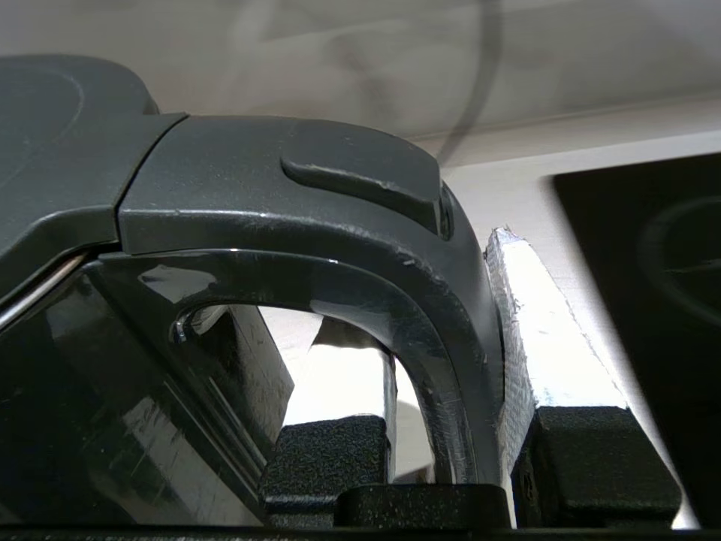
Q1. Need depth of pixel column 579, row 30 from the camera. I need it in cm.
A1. Looks like 54.2 cm.

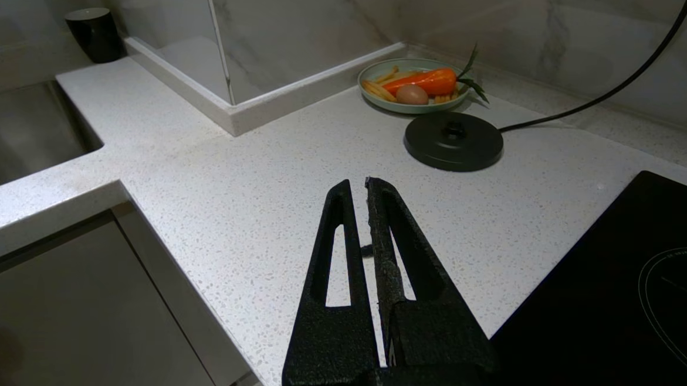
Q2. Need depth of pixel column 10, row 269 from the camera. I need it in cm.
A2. Looks like 50.0 cm.

